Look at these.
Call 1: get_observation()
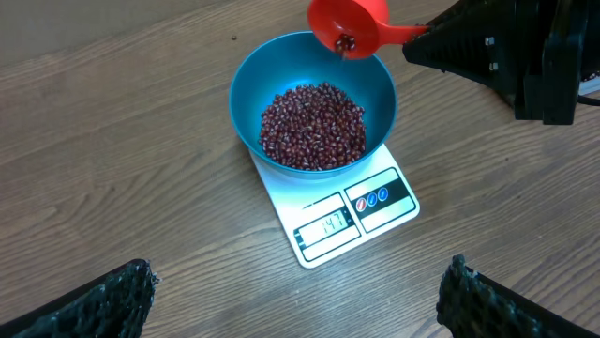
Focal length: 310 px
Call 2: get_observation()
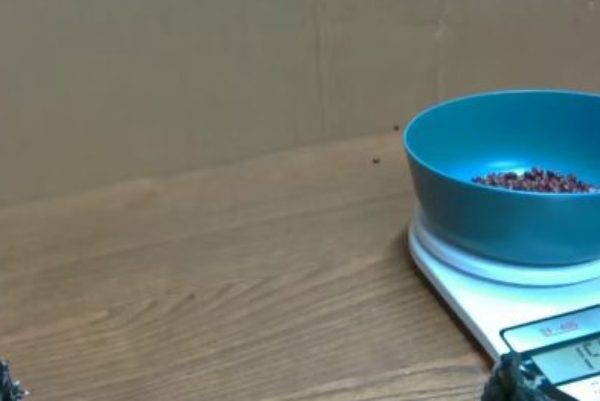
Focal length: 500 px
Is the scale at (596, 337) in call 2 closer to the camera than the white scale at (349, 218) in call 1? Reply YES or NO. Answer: YES
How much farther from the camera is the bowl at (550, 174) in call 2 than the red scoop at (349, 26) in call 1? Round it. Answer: 6 in
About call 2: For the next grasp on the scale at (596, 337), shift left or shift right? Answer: right
